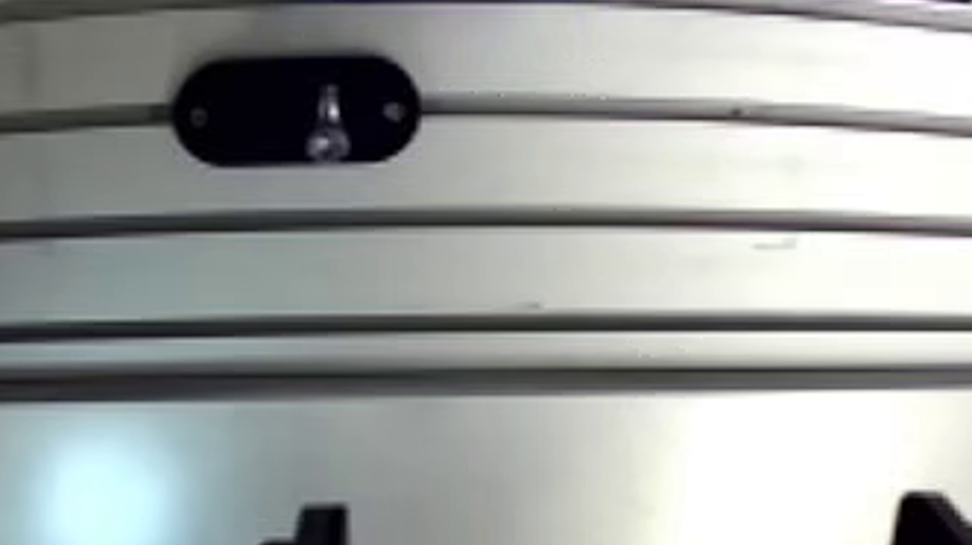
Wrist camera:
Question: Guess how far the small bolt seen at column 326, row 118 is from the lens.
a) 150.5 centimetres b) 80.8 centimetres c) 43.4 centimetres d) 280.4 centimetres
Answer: c)

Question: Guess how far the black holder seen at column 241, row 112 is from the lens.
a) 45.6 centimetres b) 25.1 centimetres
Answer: a)

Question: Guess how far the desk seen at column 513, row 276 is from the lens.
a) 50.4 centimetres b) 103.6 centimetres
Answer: a)

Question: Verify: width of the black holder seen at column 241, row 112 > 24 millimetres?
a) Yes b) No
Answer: a)

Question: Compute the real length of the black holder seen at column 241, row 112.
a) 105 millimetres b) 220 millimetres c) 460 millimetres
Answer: a)

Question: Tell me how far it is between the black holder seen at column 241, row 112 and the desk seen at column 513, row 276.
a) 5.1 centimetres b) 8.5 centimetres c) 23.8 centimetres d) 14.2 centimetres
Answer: d)

